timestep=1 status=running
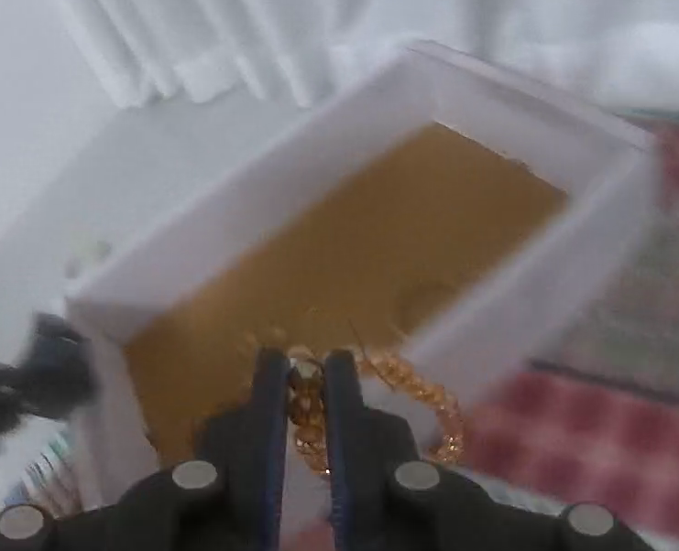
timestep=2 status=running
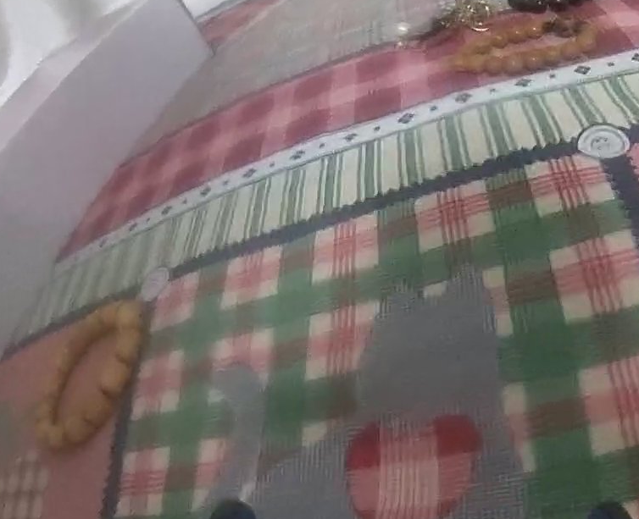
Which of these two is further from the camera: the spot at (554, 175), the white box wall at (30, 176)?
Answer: white box wall at (30, 176)
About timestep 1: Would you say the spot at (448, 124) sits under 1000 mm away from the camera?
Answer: yes
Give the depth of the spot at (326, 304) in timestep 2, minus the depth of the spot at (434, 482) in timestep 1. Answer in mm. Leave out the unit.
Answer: 138
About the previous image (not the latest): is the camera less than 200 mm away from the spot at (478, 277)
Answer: no
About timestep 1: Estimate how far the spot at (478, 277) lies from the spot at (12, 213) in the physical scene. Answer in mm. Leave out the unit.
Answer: 915
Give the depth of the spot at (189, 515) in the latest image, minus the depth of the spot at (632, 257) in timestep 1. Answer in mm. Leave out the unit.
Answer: -231
